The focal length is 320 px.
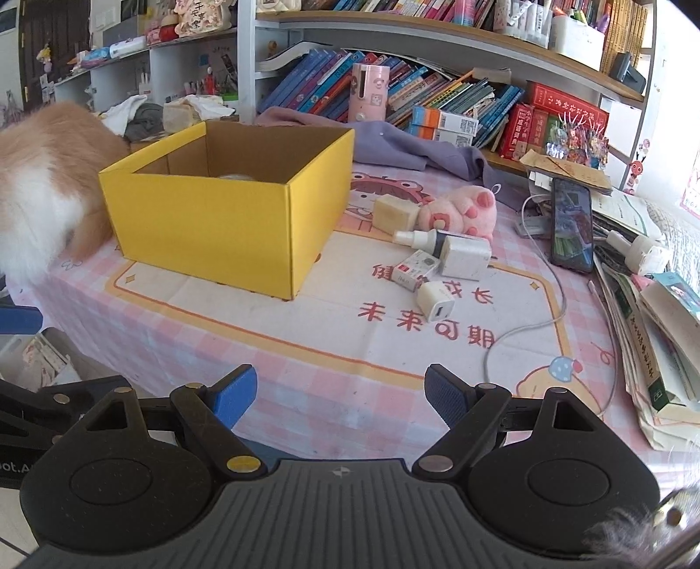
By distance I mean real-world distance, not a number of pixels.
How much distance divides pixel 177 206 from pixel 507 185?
23.46 inches

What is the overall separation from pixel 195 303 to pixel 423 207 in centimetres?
28.9

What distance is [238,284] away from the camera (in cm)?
31.4

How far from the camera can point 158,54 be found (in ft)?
2.353

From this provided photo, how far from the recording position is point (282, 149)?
42.2cm

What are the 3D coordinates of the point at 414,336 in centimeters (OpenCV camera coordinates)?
(6.8, 4.1, 28.5)

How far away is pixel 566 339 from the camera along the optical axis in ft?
0.947

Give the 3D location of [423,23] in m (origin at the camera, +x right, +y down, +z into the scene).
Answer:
(0.174, -0.548, 0.484)

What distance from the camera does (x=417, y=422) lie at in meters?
0.223

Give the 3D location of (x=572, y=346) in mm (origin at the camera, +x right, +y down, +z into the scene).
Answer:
(251, 59, 281)

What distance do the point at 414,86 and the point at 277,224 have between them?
60.7 centimetres

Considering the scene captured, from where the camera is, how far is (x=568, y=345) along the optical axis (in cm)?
28.3

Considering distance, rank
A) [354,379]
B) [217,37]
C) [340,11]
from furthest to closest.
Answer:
1. [217,37]
2. [340,11]
3. [354,379]

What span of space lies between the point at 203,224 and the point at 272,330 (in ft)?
0.376

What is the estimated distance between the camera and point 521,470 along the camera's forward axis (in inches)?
1.93

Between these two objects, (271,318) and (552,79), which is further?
(552,79)

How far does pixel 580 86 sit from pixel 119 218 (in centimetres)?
108.7

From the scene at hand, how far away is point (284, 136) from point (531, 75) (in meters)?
0.708

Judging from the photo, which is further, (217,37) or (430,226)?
(217,37)

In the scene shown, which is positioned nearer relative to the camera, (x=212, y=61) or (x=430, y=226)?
(x=430, y=226)

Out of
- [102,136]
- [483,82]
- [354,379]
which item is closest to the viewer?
[354,379]

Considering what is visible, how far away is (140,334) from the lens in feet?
0.911

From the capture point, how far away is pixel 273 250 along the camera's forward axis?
27.3cm
